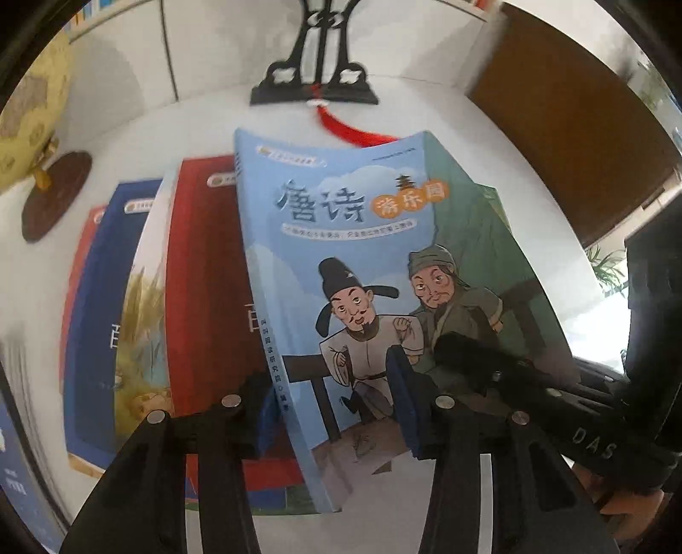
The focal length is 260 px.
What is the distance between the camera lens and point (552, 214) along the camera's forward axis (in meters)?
0.264

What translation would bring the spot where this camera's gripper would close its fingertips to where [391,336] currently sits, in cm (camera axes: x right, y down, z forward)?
(2.9, -0.6, 0.7)

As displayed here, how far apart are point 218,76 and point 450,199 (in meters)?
0.335

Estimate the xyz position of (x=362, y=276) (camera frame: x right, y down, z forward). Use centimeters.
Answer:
(1.4, -0.4, 14.8)

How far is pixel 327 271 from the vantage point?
143 millimetres

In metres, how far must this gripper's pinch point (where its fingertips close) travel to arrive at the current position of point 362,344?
0.013

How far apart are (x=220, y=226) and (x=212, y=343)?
0.073 m

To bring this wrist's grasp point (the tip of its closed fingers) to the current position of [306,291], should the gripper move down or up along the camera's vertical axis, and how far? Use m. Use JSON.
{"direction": "up", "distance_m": 0.031}

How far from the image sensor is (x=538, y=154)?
29.9cm

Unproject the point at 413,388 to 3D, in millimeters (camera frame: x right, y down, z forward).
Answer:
(26, 35, 82)

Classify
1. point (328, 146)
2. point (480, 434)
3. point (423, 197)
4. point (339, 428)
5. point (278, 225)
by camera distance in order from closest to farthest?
point (480, 434), point (339, 428), point (278, 225), point (423, 197), point (328, 146)

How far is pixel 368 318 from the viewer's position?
0.457 feet

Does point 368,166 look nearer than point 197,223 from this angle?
No

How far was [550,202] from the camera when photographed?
0.900ft

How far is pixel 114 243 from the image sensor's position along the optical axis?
0.143 m

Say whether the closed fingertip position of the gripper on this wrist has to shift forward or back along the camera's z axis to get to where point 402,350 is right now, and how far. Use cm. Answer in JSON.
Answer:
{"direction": "back", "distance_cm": 2.7}

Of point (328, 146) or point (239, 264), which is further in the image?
point (328, 146)

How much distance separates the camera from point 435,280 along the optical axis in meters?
0.148

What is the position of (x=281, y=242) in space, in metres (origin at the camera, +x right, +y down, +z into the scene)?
(-0.029, -0.022, 0.133)

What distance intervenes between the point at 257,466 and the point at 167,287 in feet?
0.373

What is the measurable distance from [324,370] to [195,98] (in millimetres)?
362

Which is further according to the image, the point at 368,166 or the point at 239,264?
the point at 368,166

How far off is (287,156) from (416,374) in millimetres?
148

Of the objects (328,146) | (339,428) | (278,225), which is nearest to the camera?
(339,428)

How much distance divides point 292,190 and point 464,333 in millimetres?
128

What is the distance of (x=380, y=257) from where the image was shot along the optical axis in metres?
0.154

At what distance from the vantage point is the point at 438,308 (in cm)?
14.2
